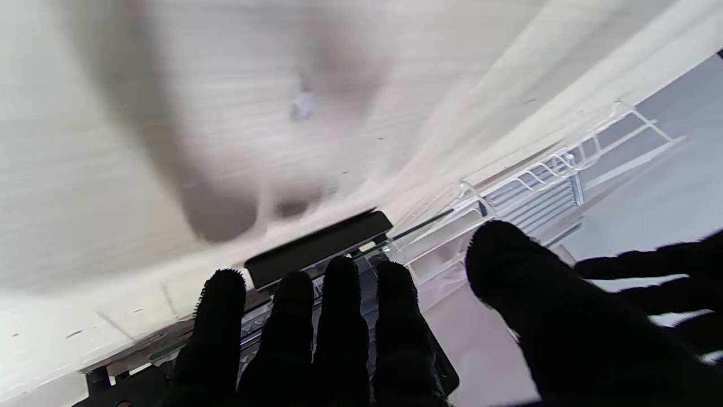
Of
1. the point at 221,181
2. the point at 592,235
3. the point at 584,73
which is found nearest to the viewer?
the point at 221,181

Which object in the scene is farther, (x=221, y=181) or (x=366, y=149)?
(x=366, y=149)

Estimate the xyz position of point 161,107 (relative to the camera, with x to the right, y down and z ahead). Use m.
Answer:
(-0.039, -0.020, 0.065)

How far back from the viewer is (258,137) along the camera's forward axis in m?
0.091

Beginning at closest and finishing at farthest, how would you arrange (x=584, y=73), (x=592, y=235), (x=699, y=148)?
(x=584, y=73)
(x=699, y=148)
(x=592, y=235)

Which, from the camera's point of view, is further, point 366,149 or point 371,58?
point 366,149

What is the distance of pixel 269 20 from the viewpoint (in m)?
0.060

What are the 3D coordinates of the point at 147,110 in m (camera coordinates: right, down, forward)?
(-0.042, -0.019, 0.064)

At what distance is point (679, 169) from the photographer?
2.574 ft

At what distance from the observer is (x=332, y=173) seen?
14.6 cm

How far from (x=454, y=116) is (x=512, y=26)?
0.180ft

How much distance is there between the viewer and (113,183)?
78mm

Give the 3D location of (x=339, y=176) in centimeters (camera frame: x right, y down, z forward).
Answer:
(-0.5, -1.3, 15.5)

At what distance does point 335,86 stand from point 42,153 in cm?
6.7

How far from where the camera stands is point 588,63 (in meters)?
0.197

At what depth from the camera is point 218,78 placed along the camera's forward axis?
0.215ft

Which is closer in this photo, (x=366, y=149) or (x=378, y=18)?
(x=378, y=18)

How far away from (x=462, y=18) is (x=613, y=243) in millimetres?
1166

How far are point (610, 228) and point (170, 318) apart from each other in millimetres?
1168

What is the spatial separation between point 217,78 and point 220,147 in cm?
2.5

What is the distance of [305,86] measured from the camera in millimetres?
82

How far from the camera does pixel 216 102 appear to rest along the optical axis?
0.234ft

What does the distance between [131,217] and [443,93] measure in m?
0.123
